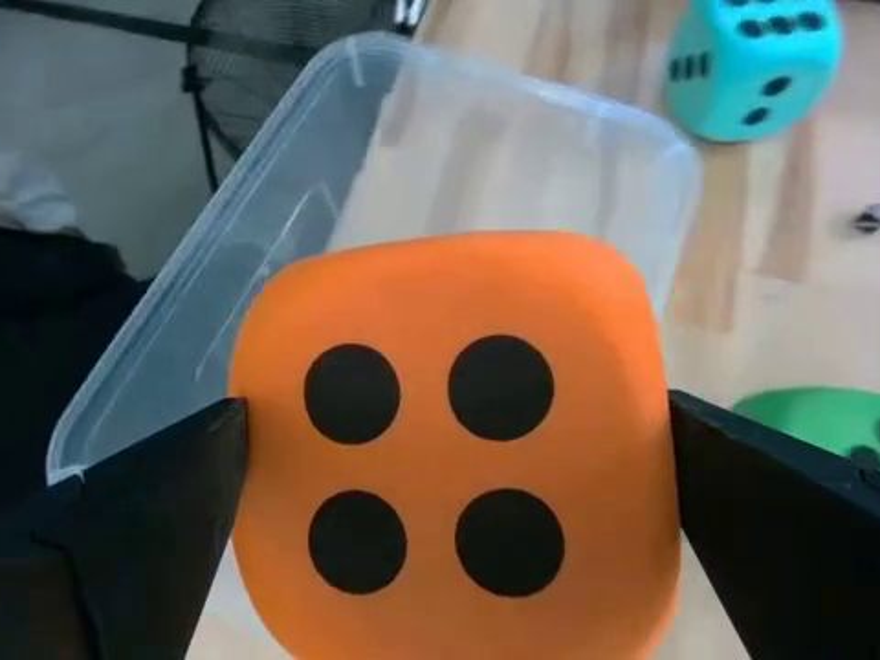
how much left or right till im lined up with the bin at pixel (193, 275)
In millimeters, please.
left 101 millimeters
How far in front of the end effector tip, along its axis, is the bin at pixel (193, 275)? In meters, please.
0.147 meters
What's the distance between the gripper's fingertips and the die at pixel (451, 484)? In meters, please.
0.013 meters
